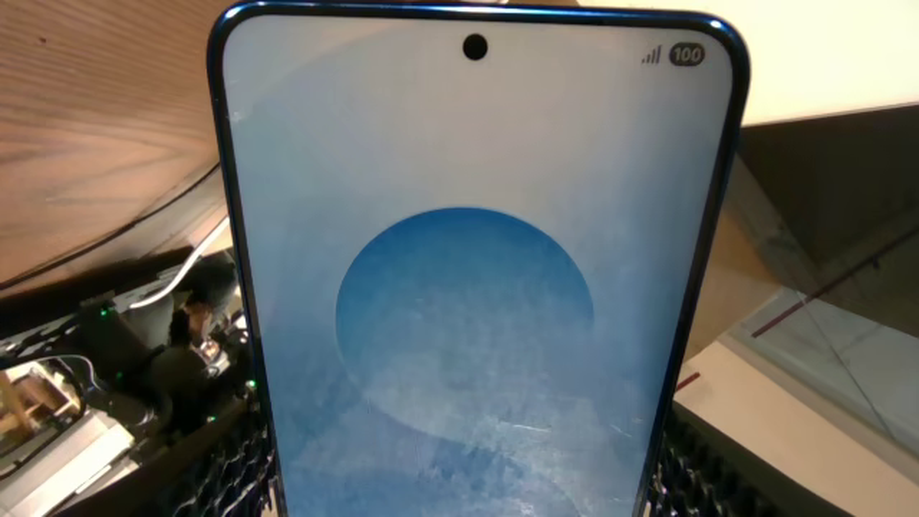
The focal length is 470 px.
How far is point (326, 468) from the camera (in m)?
0.093
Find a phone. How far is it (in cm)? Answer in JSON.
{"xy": [477, 151], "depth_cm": 7.0}
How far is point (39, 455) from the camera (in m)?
0.487
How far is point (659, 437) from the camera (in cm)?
8.7
